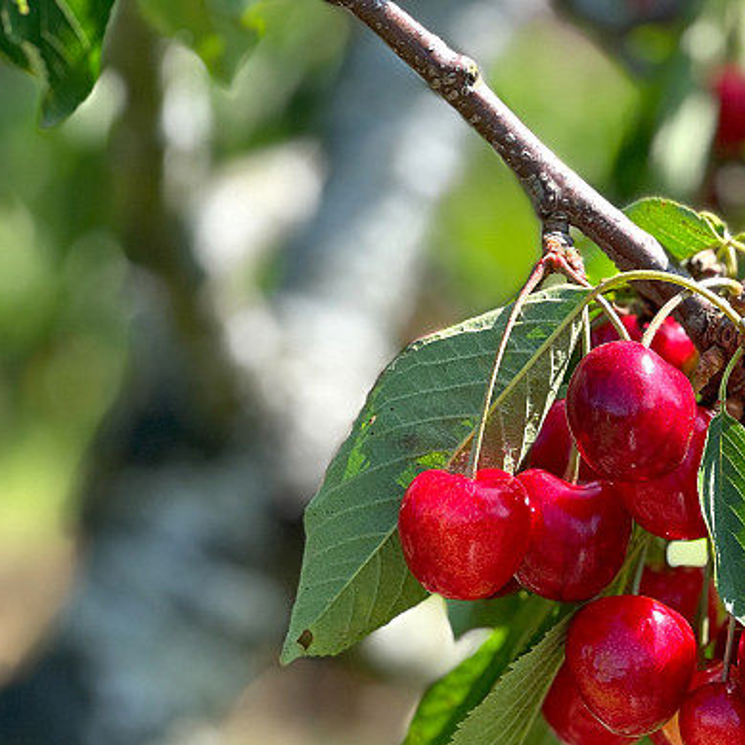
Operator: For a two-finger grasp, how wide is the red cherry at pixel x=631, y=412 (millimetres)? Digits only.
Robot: 20
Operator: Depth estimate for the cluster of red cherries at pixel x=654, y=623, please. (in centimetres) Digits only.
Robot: 39.5
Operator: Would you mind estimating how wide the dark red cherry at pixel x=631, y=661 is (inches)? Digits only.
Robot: 0.9
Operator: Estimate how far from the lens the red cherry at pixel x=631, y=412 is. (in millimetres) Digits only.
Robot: 372
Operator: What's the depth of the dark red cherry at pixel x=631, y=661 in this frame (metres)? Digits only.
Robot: 0.388
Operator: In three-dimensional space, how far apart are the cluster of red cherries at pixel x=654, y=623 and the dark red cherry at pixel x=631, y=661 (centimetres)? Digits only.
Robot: 1.0
